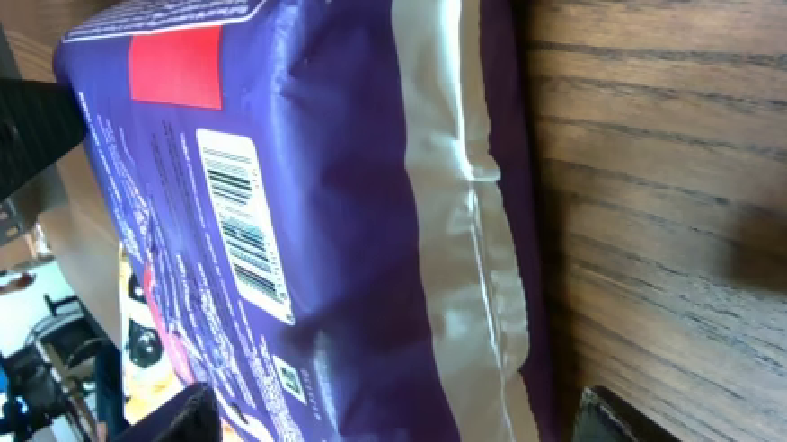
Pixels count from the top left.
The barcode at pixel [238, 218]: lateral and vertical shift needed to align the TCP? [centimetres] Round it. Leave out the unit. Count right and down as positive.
-3, -3
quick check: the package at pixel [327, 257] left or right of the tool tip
left
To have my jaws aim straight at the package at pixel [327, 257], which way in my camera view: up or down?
up
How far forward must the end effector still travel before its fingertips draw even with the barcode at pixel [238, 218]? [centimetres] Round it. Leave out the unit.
2
